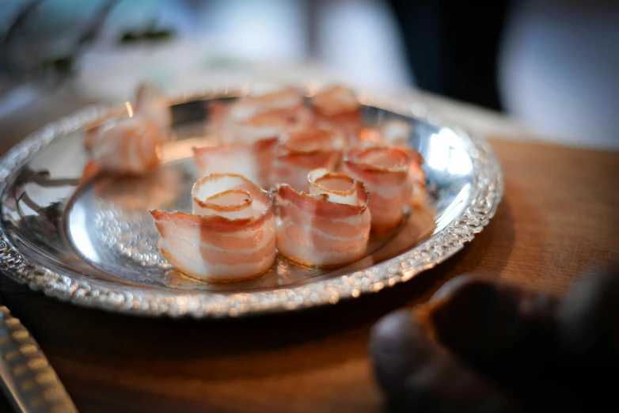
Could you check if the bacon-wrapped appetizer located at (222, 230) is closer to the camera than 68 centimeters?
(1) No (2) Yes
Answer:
2
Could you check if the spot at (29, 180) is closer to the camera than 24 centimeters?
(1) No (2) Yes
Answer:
1
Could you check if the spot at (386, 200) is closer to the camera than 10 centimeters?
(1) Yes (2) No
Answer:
2
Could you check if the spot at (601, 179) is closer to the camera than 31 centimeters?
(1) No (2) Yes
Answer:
1
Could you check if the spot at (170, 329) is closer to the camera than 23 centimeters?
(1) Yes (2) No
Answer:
2
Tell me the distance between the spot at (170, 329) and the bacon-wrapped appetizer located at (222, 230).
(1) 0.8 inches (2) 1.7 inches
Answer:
2
